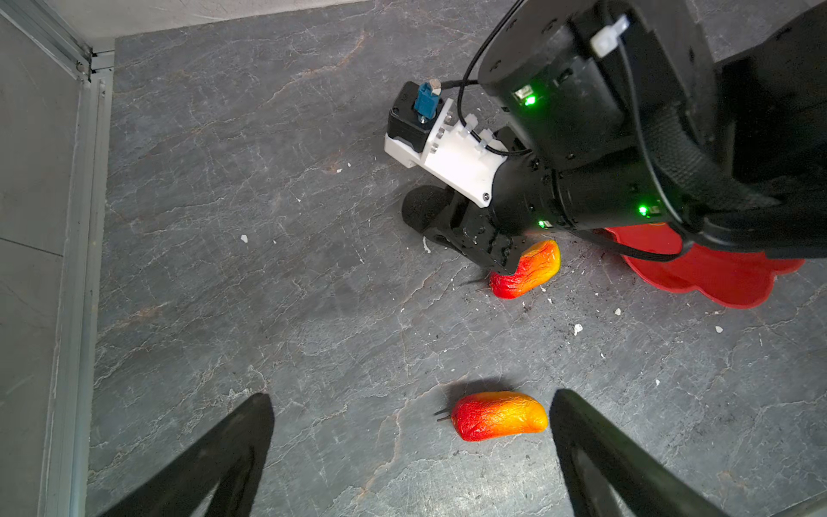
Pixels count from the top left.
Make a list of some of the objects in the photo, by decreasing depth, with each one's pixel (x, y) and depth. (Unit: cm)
- red and yellow mango: [541, 262]; 30.3 cm
- red and yellow mango: [478, 417]; 26.0 cm

